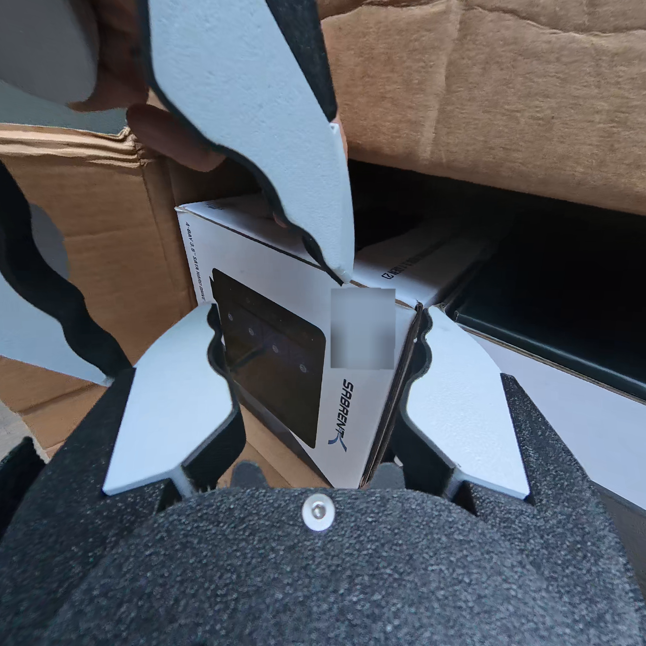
| distance between point x=529, y=352 and the cardboard carton at pixel x=490, y=104 (cm) | 9.6 |
| camera depth of the cardboard carton at pixel x=490, y=104 (cm) | 7.5 |
| the white box at pixel x=287, y=279 distance from viewpoint (cm) | 19.9 |
| point x=467, y=406 z-depth (cm) | 7.4 |
